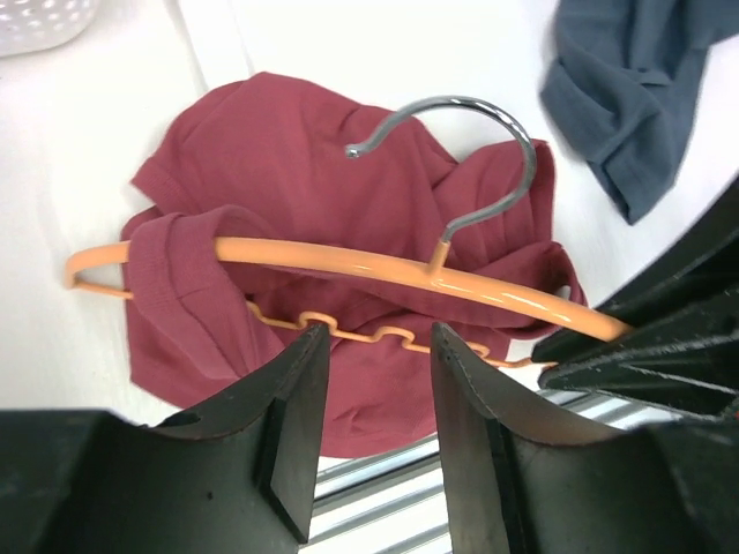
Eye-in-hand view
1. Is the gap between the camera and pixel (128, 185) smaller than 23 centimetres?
No.
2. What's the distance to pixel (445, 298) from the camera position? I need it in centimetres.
30.2 centimetres.
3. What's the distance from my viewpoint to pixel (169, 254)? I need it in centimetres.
18.1 centimetres.
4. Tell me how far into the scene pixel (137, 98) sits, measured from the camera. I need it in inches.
12.0 inches.
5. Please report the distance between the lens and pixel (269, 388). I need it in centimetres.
9.2 centimetres.
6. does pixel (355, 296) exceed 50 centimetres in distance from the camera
No.
